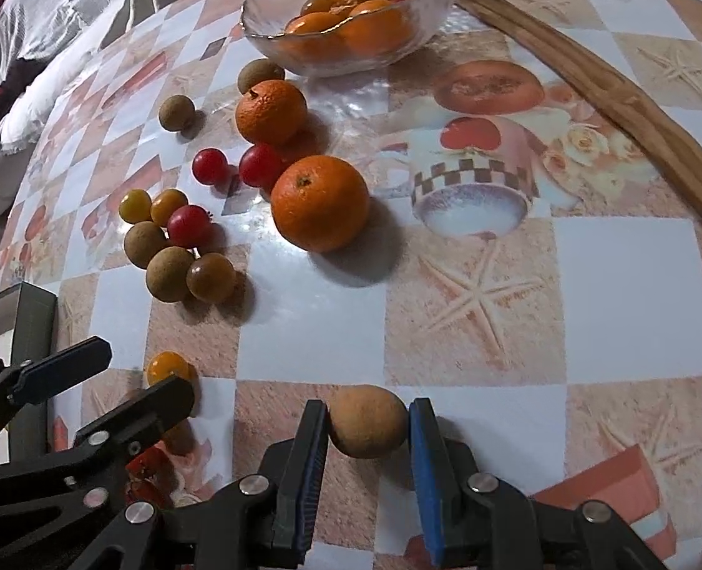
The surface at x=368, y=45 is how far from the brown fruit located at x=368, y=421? About 15.9 cm
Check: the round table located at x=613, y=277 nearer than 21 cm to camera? Yes
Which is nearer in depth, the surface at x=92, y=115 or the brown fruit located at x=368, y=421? The brown fruit located at x=368, y=421
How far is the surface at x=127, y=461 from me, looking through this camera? About 10.1 cm
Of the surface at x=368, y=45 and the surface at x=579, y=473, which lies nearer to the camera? The surface at x=579, y=473
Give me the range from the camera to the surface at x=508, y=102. About 15.4 cm
